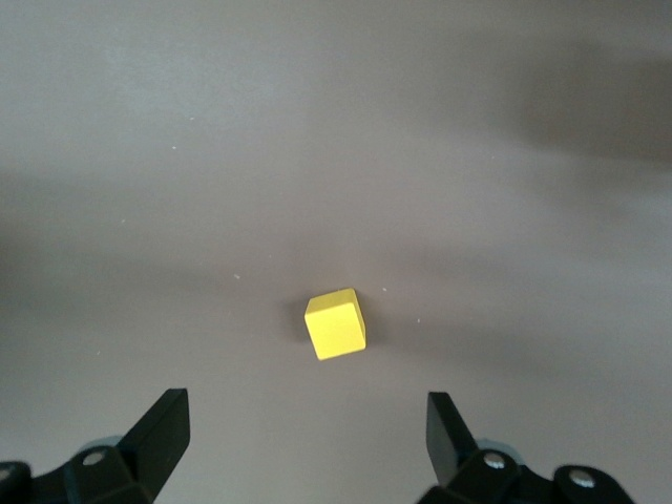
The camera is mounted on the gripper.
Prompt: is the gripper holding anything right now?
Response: No, the black fingers are apart with nothing between their tips.

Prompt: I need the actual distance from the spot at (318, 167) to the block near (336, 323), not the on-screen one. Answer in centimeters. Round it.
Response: 15 cm.

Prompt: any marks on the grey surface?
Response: Yes, it has a few tiny white specks scattered on it.

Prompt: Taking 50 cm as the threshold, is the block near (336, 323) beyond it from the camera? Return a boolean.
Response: False

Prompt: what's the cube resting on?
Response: a plain grey surface

